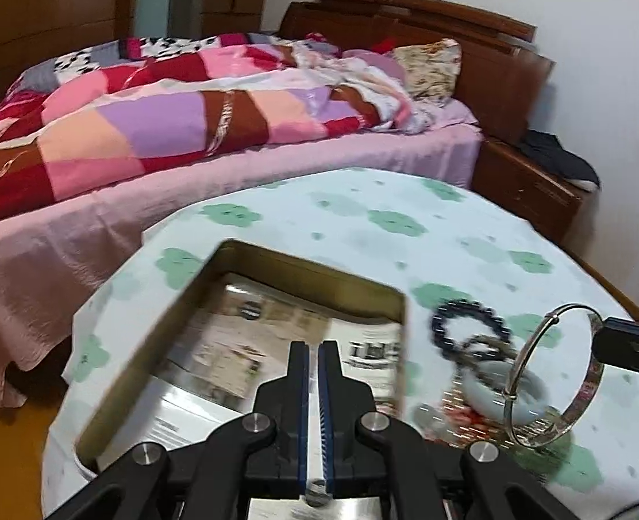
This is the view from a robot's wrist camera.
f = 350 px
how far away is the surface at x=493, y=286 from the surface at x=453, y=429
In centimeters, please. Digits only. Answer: 19.2
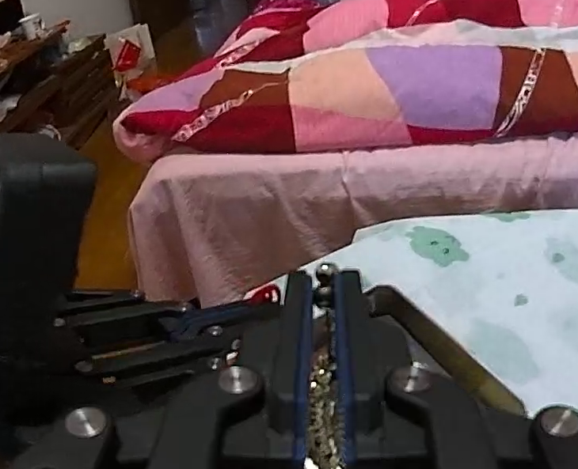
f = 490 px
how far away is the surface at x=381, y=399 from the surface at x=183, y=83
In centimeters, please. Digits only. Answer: 100.3
